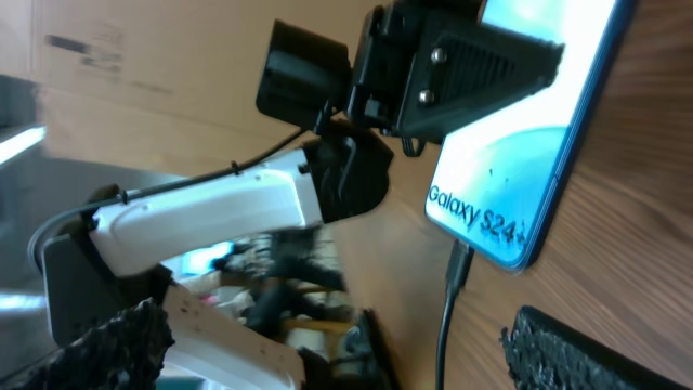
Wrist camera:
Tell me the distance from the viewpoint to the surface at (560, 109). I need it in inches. Looks like 4.9 inches.
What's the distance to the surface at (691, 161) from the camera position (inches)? About 8.8 inches.
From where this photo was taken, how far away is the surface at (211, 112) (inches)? About 32.5 inches.
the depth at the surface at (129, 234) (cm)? Somewhere near 29.5 centimetres.
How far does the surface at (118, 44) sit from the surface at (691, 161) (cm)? Best guess: 90.9 centimetres.
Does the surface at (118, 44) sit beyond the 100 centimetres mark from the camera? no
